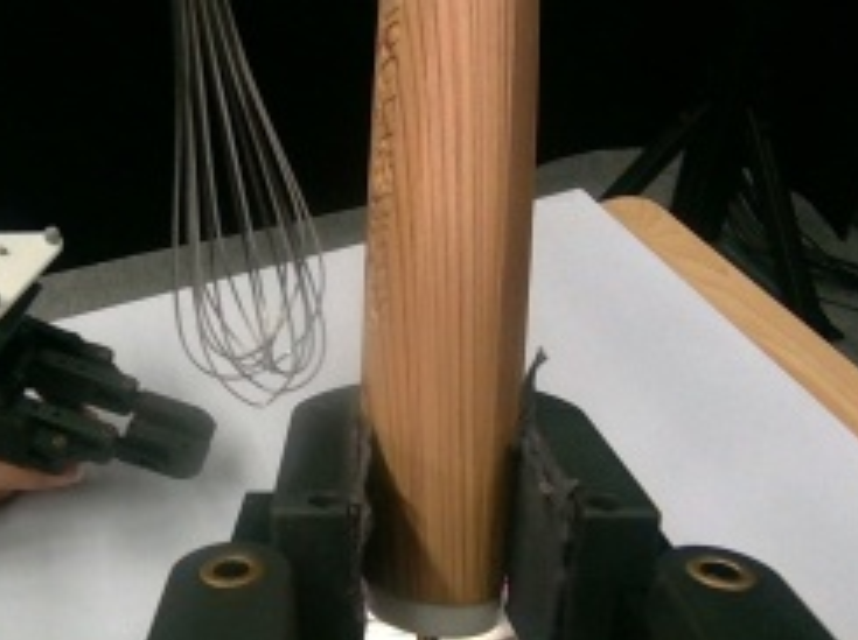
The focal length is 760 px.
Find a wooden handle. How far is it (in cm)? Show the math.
Position in the image: (457, 43)
Endpoints: (364, 314), (522, 319)
Apparent size = sqrt((522 - 364)**2 + (319 - 314)**2) = 158 px
True size ~ 2.0 cm
Depth = focal length * true size / apparent size = 760 * 2.0 / 158 = 9.6 cm
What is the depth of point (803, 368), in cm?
46.6
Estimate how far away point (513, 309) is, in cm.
9.4
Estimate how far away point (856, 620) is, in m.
0.338
